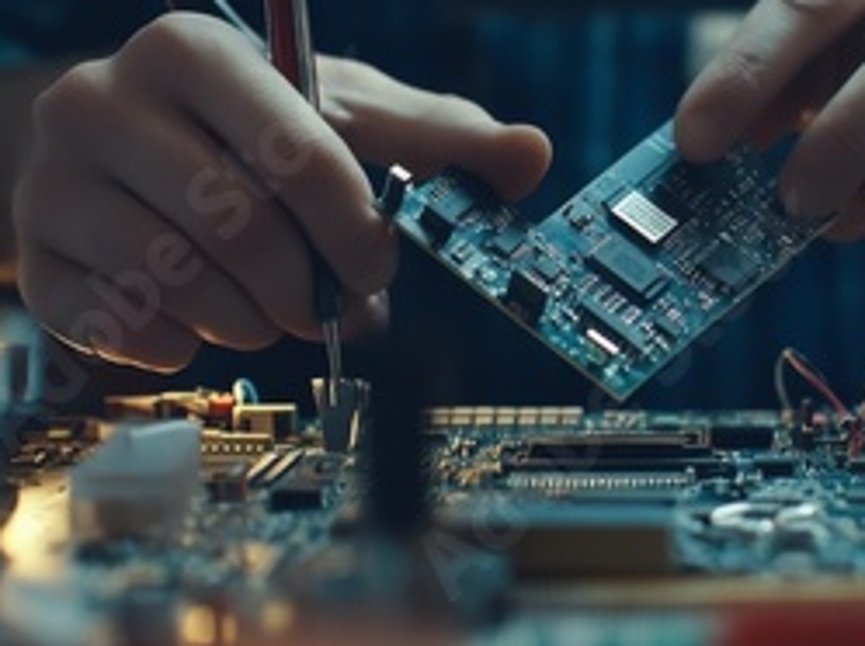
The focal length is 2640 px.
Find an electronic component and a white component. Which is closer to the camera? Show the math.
Electronic component: pixel (616, 255), depth ≈ 58.9 cm
White component: pixel (137, 481), depth ≈ 50.4 cm
Depths: 50.4 < 58.9
Answer: white component
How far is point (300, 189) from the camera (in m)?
0.602
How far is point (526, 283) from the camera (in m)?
0.574
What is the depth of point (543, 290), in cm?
58.0
